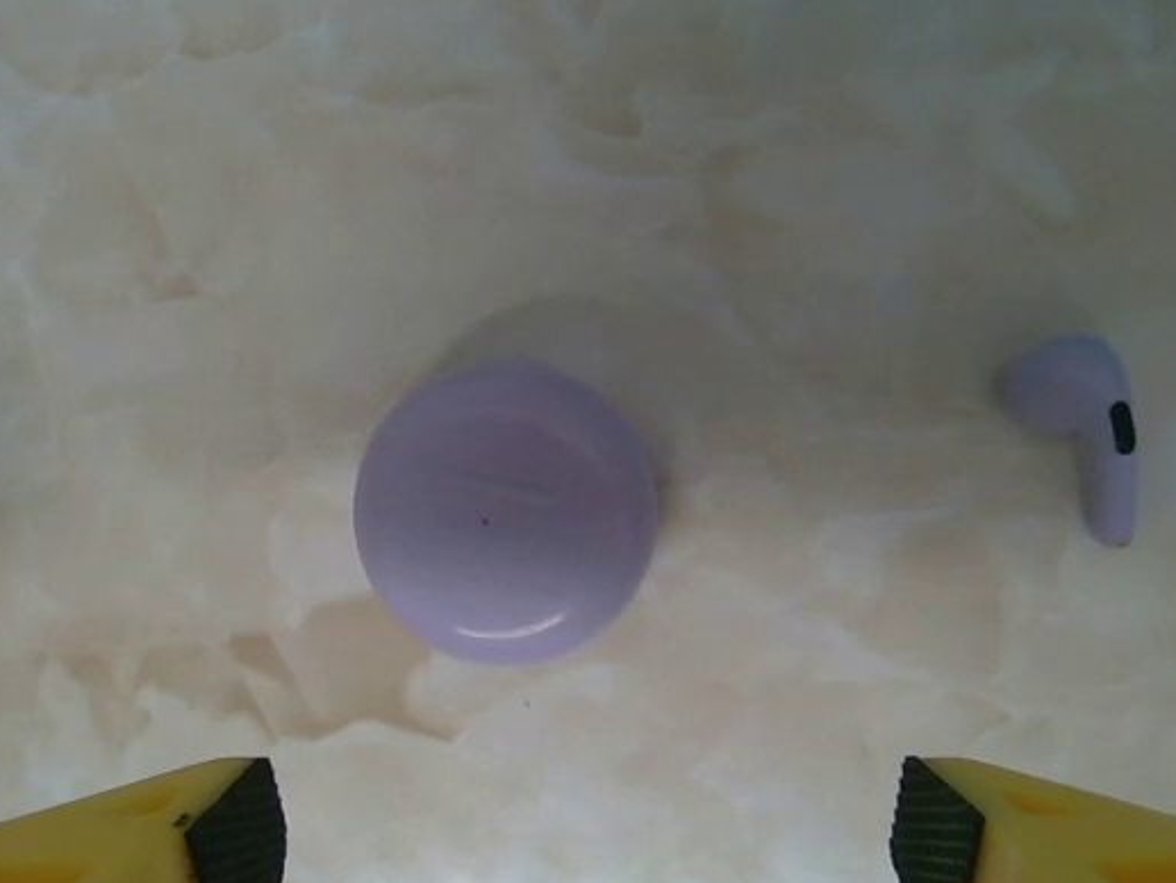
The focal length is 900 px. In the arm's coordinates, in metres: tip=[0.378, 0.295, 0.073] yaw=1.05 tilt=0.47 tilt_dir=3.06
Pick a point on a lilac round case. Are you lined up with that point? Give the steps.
Lilac round case: pixel (506, 510)
Spot straight below the gripper: (663, 660)
Gap right in the picture ≈ -0.021 m
Gap up in the picture ≈ 0.027 m
Picture right, in the arm's axes = (cos(yaw), sin(yaw)) = (cos(1.05), sin(1.05)) = (0.498, 0.867)
Picture up, in the arm's axes = (-sin(yaw), cos(yaw)) = (-0.867, 0.498)
Move = gap right · picture right + gap up · picture up = -0.021 · (0.498, 0.867) + 0.027 · (-0.867, 0.498) = (-0.034, -0.005) m
Goal = tip + move = (0.378, 0.295) + (-0.034, -0.005) = (0.344, 0.290) m
Length of the move = √((-0.034)² + (-0.005)²) = 0.034 m
Lined up (within 0.02 m)? 0.034 ≥ 0.02, so no
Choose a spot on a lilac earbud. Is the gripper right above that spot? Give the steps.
Lilac earbud: pixel (1067, 388)
Spot straight below the gripper: (663, 660)
Gap right in the picture ≈ 0.061 m
Gap up in the picture ≈ 0.045 m
Picture right, in the arm's axes = (cos(yaw), sin(yaw)) = (cos(1.05), sin(1.05)) = (0.498, 0.867)
Picture up, in the arm's axes = (-sin(yaw), cos(yaw)) = (-0.867, 0.498)
Move = gap right · picture right + gap up · picture up = 0.061 · (0.498, 0.867) + 0.045 · (-0.867, 0.498) = (-0.009, 0.075) m
Goal = tip + move = (0.378, 0.295) + (-0.009, 0.075) = (0.369, 0.370) m
Length of the move = √((-0.009)² + 0.075²) = 0.076 m
Lined up (within 0.02 m)? 0.076 ≥ 0.02, so no
